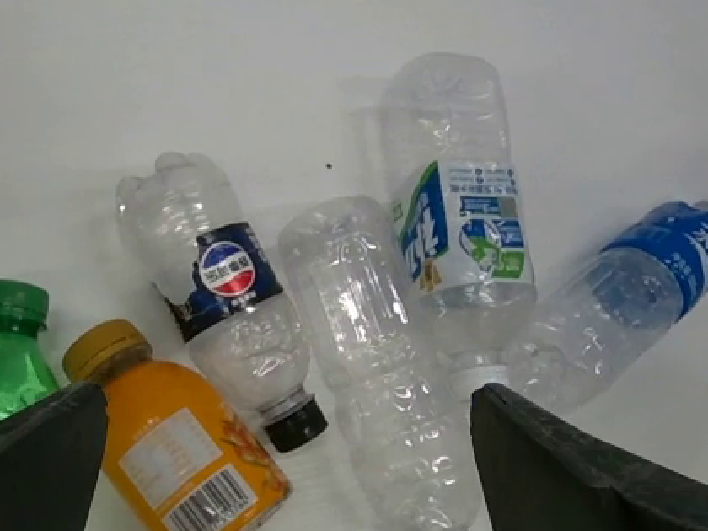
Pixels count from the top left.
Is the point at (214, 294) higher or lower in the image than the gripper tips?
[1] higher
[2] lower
1

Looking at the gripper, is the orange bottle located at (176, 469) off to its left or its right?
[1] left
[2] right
1

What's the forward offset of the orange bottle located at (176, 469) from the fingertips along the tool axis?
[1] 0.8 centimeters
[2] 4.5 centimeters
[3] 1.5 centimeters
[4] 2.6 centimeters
2

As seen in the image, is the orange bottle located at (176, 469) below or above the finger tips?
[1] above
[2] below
2

